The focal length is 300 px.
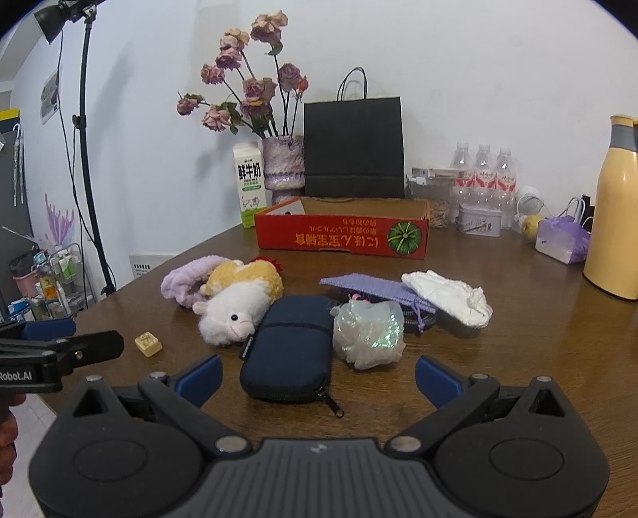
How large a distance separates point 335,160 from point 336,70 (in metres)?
0.300

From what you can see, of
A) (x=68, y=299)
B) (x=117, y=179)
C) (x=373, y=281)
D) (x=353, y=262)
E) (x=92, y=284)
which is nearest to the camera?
(x=373, y=281)

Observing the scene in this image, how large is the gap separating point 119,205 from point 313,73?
104.7 centimetres

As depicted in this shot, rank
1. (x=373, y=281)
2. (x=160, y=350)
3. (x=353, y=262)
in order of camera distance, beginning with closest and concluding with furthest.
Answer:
(x=160, y=350) → (x=373, y=281) → (x=353, y=262)

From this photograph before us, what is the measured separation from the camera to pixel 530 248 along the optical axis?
0.539 metres

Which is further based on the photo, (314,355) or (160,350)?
(160,350)

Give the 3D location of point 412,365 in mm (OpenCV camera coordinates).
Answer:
(82, 70, 247)

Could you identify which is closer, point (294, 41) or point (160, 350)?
point (160, 350)

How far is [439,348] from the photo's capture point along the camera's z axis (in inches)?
10.50

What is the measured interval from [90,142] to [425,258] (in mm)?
1596

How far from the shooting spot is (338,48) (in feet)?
2.105

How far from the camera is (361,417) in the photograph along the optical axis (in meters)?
0.200

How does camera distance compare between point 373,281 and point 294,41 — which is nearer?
point 373,281

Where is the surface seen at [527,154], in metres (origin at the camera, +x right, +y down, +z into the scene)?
(0.573, -0.366, 0.609)

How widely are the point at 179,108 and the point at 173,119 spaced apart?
0.303 meters

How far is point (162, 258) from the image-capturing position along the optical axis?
3.773 feet

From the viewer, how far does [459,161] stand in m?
0.673

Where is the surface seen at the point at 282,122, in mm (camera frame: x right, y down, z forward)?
(-112, -488, 779)

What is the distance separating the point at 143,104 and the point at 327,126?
83.8 cm

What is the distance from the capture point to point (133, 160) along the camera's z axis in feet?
3.273

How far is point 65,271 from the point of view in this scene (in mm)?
1189

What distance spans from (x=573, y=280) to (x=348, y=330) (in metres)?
0.451

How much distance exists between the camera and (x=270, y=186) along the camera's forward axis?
75.2 centimetres
